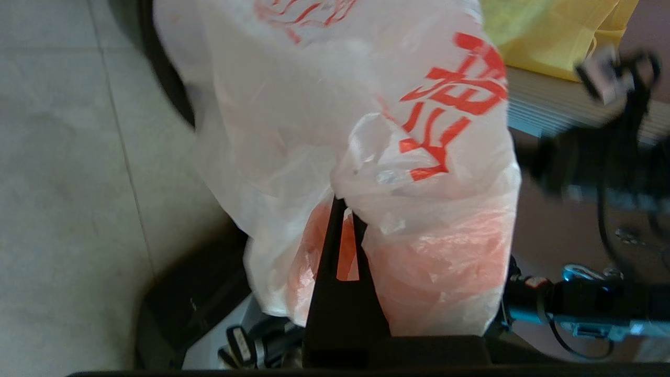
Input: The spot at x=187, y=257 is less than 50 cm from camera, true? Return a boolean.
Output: false
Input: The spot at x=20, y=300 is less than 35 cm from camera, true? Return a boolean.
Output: false
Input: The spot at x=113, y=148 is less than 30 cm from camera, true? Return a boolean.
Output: false
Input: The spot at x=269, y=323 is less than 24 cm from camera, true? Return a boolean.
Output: false
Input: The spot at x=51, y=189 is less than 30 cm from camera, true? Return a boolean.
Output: false
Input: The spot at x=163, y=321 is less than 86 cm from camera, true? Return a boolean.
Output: true
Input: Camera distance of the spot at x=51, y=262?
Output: 53.5 cm
